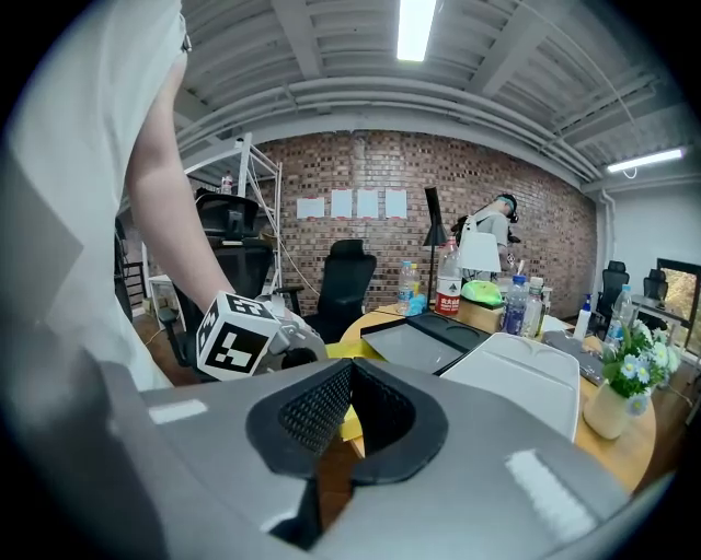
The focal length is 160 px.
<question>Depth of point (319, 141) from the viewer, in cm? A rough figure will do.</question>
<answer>144</answer>
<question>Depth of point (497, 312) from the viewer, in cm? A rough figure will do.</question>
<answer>44</answer>
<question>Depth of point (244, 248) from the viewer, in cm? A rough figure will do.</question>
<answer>68</answer>
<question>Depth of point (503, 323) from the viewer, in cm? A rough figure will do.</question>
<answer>40</answer>
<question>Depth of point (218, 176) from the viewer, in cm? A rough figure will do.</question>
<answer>130</answer>
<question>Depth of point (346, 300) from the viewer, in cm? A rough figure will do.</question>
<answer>89</answer>
